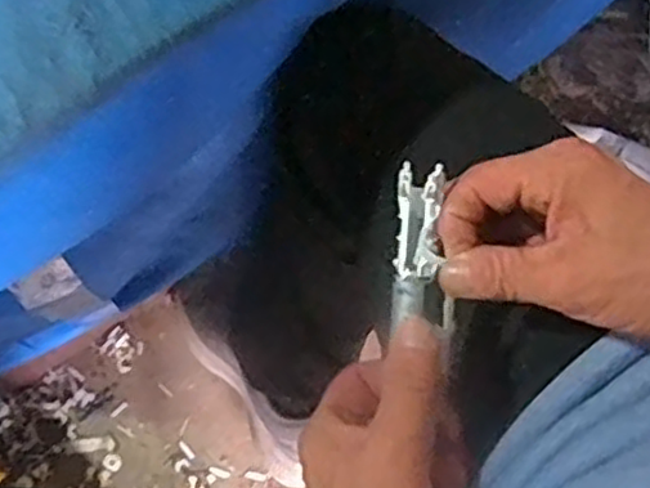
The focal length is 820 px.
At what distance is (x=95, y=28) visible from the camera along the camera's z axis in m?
0.356

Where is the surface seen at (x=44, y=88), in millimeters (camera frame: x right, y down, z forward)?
(-121, -67, 346)

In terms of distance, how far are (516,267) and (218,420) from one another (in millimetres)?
637

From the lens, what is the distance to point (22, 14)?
0.357 meters

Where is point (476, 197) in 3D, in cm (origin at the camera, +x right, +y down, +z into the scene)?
(6.5, -2.1, 35.8)

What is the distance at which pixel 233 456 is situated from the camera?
0.922m

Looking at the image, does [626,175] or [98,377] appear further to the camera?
[98,377]

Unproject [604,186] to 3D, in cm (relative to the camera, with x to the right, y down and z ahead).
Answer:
(11.0, -2.3, 32.9)

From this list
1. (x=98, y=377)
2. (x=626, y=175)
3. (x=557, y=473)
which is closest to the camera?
(x=626, y=175)

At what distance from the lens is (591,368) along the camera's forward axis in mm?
399

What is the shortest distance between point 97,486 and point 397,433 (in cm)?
64.1

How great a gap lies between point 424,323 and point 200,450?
1.999ft

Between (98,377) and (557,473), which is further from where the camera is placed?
(98,377)

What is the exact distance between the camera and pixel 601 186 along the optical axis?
32.9cm

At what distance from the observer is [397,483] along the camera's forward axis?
345 millimetres

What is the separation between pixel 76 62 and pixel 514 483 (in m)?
0.265

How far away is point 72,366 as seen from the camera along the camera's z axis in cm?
95.1

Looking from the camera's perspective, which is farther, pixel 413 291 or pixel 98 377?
pixel 98 377

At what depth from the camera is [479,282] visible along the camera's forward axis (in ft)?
1.178

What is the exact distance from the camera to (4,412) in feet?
3.017

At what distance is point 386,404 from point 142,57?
18.5cm

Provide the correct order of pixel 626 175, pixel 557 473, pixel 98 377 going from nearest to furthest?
pixel 626 175 → pixel 557 473 → pixel 98 377

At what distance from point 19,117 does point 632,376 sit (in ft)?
0.969
